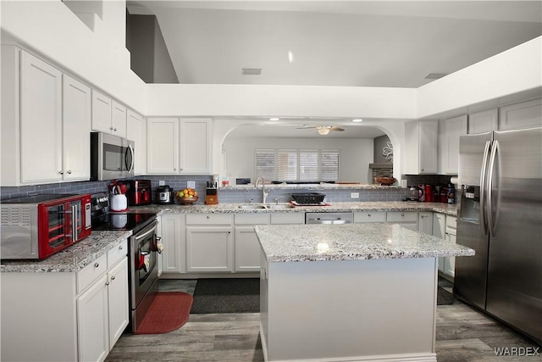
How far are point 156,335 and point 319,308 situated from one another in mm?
1412

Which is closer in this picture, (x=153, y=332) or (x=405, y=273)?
(x=405, y=273)

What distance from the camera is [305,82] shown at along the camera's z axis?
5.33m

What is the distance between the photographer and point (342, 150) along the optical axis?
1033 cm

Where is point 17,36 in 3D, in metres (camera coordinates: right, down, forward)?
(-1.30, -0.74, 1.49)

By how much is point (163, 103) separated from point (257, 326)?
2.79 meters

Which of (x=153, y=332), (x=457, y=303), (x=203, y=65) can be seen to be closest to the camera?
(x=153, y=332)

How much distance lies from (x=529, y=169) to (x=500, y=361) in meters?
1.43

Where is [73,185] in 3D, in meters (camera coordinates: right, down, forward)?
(-1.79, 0.04, 2.63)

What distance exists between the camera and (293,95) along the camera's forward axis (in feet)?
12.3

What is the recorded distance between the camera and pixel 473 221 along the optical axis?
108 inches

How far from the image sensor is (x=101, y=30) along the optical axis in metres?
2.39

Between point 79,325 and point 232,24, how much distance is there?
3.21 metres

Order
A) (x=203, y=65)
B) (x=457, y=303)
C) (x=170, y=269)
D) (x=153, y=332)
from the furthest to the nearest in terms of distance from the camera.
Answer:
(x=203, y=65)
(x=170, y=269)
(x=457, y=303)
(x=153, y=332)

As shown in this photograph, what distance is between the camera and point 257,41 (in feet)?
12.3

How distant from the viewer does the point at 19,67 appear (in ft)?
5.14

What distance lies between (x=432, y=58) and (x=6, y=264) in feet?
16.7

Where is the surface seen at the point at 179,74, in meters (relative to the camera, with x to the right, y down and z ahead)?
(-1.61, -1.89, 5.15)

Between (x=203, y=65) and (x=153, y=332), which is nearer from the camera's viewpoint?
(x=153, y=332)

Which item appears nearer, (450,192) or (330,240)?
(330,240)

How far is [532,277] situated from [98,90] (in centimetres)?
378

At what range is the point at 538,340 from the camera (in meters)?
2.21

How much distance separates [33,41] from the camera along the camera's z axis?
1593 millimetres
